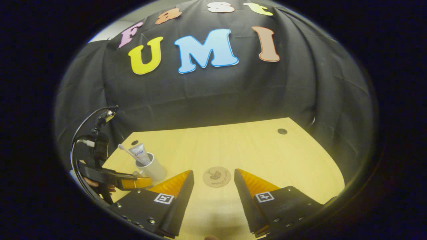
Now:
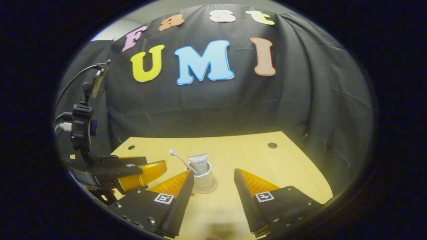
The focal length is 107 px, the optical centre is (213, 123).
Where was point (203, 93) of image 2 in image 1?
[207, 81]
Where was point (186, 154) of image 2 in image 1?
[193, 145]
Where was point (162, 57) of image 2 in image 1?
[162, 48]
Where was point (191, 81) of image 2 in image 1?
[194, 69]
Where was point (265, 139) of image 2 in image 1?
[274, 125]
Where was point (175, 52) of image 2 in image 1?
[175, 42]
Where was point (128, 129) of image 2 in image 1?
[130, 124]
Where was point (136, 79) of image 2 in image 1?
[135, 72]
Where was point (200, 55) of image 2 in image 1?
[202, 43]
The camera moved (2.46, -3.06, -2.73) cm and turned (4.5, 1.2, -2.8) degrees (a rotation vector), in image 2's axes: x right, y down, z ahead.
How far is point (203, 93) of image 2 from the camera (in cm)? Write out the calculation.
Same point in image 1: (207, 81)
Lens distortion: too large to triangulate
Estimated depth ≈ 61.5 cm
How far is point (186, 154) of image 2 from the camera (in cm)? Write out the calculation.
Same point in image 1: (193, 145)
Lens distortion: too large to triangulate
Estimated depth ≈ 50.2 cm
